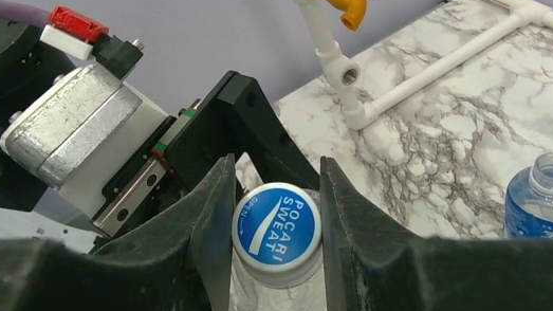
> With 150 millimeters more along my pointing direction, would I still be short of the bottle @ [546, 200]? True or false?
False
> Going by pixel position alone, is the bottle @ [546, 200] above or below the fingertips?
Below
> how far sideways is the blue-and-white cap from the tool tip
Left 1 millimeter
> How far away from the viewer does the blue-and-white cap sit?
About 121 millimeters
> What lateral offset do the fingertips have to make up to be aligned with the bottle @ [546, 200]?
Right 209 millimeters
